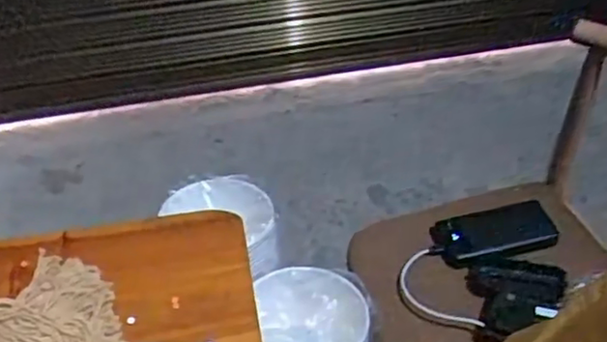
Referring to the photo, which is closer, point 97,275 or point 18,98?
point 97,275

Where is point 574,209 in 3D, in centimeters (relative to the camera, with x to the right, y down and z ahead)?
(37.8, 5.3, 89.0)

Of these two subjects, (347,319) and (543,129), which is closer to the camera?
(347,319)

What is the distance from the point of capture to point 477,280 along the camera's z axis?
2.724 ft

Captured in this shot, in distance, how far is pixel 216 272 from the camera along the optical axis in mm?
488

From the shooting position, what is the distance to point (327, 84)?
1.816 meters

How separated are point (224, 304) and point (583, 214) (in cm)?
60.9

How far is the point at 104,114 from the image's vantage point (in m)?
1.767

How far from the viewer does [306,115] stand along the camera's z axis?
1559 mm

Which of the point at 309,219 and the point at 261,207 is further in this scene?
the point at 309,219

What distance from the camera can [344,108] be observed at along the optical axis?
63.74 inches

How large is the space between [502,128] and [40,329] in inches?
55.69

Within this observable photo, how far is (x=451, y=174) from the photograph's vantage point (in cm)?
156.8

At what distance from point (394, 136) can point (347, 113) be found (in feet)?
0.434

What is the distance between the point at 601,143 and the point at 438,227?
10.08 inches

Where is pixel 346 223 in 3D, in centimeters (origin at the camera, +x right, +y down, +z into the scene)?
(9.8, 11.9, 144.7)

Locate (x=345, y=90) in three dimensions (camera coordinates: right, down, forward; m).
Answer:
(0.115, -0.222, 1.752)

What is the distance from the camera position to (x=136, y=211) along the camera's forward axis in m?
1.530

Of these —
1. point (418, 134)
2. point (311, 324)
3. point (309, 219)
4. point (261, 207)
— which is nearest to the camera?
point (311, 324)

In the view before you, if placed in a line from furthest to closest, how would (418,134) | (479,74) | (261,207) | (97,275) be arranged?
(479,74), (418,134), (261,207), (97,275)

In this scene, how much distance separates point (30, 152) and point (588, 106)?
1.333 meters

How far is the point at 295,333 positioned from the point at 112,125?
113.0 centimetres

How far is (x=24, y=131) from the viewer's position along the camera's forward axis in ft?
5.567
